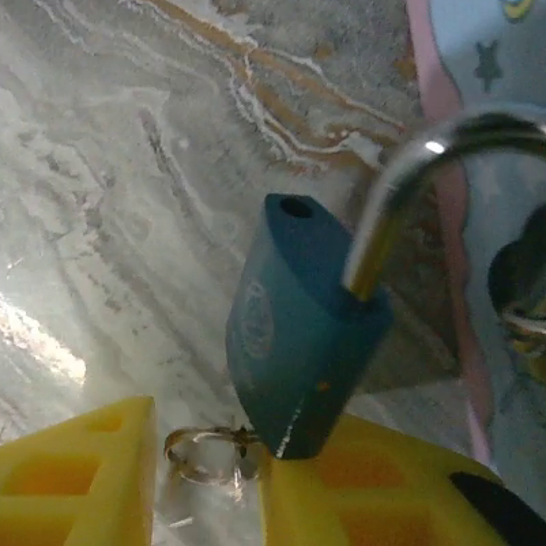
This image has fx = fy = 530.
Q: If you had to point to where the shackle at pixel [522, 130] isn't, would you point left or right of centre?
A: Left.
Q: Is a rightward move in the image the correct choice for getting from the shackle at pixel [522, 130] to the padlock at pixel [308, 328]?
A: No.
